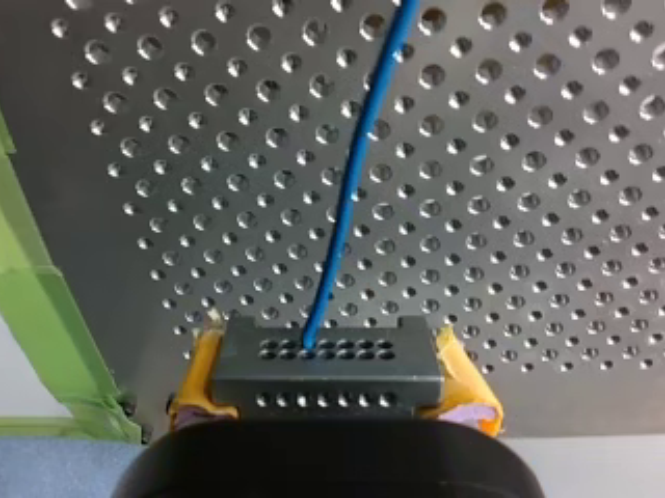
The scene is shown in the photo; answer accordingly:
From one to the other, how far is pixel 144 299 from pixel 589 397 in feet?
0.81

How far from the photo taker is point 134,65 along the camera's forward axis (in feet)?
0.76

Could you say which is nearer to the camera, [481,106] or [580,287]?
[481,106]

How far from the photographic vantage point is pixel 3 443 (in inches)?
16.72

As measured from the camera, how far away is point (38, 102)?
0.798 feet

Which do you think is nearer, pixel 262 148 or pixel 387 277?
pixel 262 148

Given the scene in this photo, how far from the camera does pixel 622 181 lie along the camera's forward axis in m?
0.26

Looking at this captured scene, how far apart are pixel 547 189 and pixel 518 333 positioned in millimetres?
88

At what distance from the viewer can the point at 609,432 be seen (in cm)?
37.2

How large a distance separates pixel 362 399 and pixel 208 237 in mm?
187

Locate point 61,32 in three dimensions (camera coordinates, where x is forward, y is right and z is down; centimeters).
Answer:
(22.4, -9.7, -7.8)

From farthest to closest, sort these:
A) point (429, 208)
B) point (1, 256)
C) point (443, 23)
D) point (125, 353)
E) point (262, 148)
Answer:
point (125, 353) → point (1, 256) → point (429, 208) → point (262, 148) → point (443, 23)

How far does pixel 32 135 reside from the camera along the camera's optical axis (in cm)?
25.3

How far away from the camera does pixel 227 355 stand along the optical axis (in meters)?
0.12

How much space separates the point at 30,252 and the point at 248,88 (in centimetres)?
14.0

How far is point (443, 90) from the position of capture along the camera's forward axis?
0.23 metres

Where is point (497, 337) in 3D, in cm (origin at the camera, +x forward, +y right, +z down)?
(32.1, 8.4, 4.5)

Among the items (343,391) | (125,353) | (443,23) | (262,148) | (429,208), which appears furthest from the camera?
(125,353)

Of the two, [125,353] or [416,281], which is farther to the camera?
[125,353]

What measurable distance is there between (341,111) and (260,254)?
84mm

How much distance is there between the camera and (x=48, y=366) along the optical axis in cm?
35.2

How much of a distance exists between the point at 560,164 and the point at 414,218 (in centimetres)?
6.2

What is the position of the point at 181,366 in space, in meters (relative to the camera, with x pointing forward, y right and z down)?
(0.347, -0.085, 0.066)
